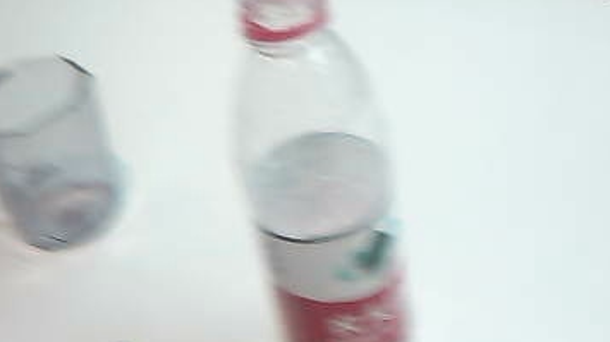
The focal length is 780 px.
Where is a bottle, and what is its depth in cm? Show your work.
Location: (311, 155)
Edge pixels: (249, 198), (390, 173)
Span in pixels = √((390 − 249)² + (198 − 173)²) = 143 px
True span ≈ 5.5 cm
Distance from the camera = focal length × true span ÷ span in pixels = 780 × 5.5 ÷ 143 = 30.0 cm
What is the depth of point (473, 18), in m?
0.628
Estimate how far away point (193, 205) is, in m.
0.508
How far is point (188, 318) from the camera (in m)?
0.434
